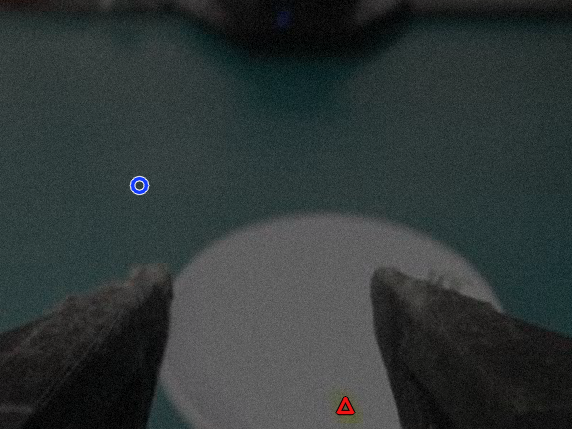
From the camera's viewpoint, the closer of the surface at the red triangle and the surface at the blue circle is the surface at the red triangle.
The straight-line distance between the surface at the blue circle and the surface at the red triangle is 23 centimetres.
